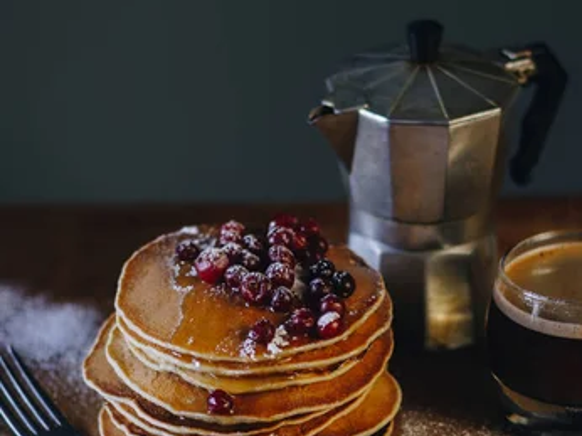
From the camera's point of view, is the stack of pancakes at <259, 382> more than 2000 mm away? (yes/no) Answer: no
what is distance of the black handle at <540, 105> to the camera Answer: I'd estimate 88.1 cm.
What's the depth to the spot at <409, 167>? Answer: Close to 82.7 cm.
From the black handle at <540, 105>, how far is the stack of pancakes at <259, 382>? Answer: About 22.4 cm apart.
